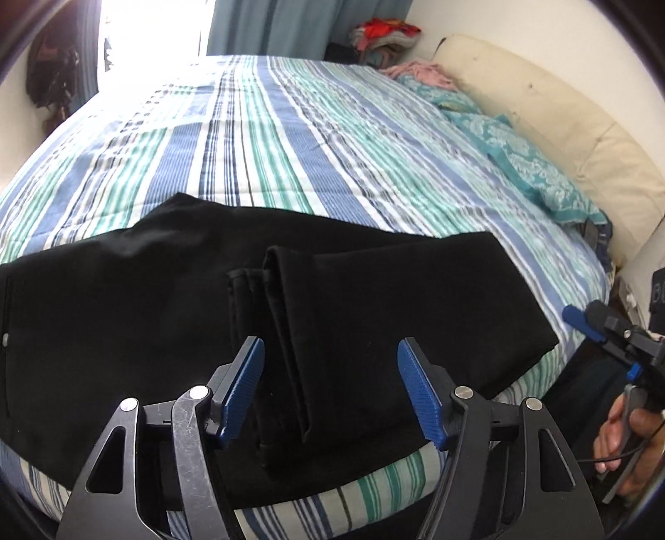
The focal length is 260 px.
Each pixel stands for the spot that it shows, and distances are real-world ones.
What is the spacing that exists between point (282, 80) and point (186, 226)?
789 mm

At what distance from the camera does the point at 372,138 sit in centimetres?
48.8

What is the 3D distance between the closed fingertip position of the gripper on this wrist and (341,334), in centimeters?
2.9

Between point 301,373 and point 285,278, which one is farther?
point 285,278

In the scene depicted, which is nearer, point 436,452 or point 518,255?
point 436,452

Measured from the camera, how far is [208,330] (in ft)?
0.49

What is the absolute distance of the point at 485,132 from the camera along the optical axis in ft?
2.29

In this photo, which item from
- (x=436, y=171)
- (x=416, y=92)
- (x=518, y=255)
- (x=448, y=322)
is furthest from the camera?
(x=416, y=92)

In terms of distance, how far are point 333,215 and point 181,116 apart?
413 millimetres

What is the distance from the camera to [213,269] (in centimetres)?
17.6

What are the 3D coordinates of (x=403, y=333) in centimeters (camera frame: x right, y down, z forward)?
(5.2, 4.1, 17.3)

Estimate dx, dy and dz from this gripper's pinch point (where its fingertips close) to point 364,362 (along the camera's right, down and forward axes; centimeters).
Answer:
(2.2, 2.0, 2.3)

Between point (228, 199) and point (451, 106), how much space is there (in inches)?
43.43

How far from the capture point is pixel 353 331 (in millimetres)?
163

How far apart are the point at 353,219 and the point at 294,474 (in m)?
0.24

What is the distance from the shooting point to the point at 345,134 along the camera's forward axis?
0.45m

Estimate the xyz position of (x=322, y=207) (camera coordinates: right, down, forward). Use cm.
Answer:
(-0.8, -7.6, 27.7)

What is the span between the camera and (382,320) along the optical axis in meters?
0.17

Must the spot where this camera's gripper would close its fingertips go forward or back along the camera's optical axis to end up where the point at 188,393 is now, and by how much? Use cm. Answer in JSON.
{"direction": "back", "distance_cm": 6.4}

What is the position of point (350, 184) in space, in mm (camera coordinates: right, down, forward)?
(27, -122, 328)

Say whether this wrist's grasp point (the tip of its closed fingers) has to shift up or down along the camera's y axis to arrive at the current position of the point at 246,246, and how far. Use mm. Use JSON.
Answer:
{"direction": "up", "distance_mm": 58}

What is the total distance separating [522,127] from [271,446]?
1385 millimetres

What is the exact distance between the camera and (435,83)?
98.0 cm

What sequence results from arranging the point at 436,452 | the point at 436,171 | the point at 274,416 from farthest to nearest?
the point at 436,171 > the point at 436,452 > the point at 274,416

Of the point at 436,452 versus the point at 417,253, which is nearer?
the point at 436,452

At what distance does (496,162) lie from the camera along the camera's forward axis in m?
0.62

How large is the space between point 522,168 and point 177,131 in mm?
890
